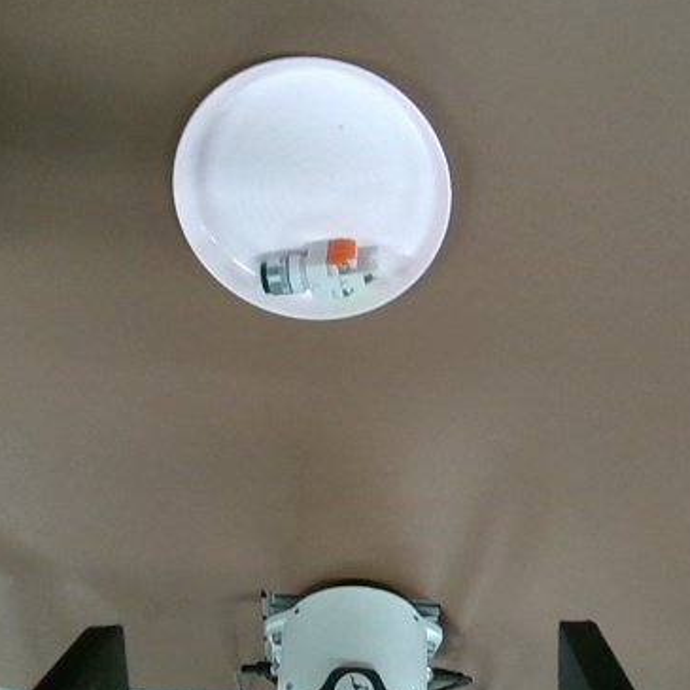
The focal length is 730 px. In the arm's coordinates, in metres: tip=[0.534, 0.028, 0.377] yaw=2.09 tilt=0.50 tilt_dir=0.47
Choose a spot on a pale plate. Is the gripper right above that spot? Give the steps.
Pale plate: at (305, 150)
Where the gripper would land: (383, 122)
Offset right in the picture ~ -0.052 m
Offset up in the picture ~ -0.018 m
Picture right, in the arm's axes = (cos(yaw), sin(yaw)) = (cos(2.09), sin(2.09)) = (-0.496, 0.868)
Picture up, in the arm's axes = (-sin(yaw), cos(yaw)) = (-0.868, -0.496)
Move = offset right * picture right + offset up * picture up = -0.052 * (-0.496, 0.868) + (-0.018) * (-0.868, -0.496) = (0.041, -0.036) m
Target = tip + move = (0.534, 0.028) + (0.041, -0.036) = (0.575, -0.008) m
Length of the move = sqrt(0.041**2 + (-0.036)**2) = 0.055 m
Lined up (within 0.02 m)? 0.055 >= 0.02, so no
